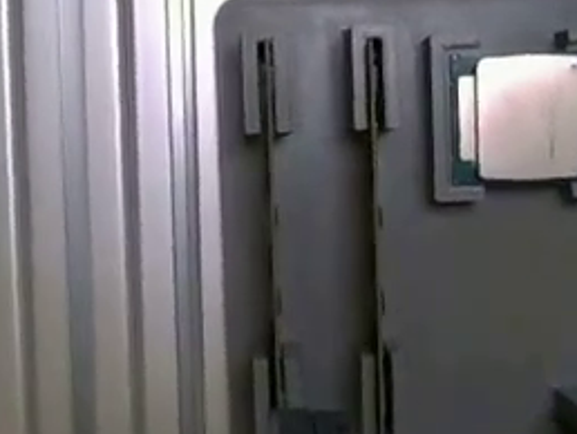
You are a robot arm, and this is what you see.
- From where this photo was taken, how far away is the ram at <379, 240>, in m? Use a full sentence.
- Measured from the camera, the ram at <379, 240> is 0.305 m away.
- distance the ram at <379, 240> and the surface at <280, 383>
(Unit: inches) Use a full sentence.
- The real-world distance between the ram at <379, 240> and the surface at <280, 383> is approximately 2.3 in.
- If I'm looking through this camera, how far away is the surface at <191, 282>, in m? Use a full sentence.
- In camera coordinates, the surface at <191, 282> has a depth of 0.323 m.
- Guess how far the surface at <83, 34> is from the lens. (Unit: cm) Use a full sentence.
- From where the picture was taken, the surface at <83, 34> is about 31.4 cm away.
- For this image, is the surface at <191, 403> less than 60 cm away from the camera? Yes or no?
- yes
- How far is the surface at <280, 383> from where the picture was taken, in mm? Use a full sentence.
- In this image, the depth of the surface at <280, 383> is roughly 305 mm.
